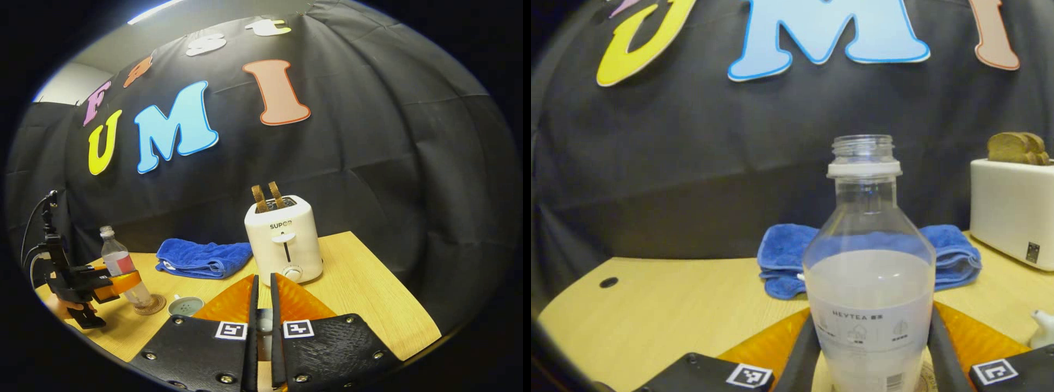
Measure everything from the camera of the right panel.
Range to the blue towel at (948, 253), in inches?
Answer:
10.6 inches
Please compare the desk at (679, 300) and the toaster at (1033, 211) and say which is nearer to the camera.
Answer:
the toaster
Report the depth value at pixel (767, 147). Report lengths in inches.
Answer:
17.1 inches
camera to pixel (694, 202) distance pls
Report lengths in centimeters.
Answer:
48.9 centimeters
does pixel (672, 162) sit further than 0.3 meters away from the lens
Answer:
yes
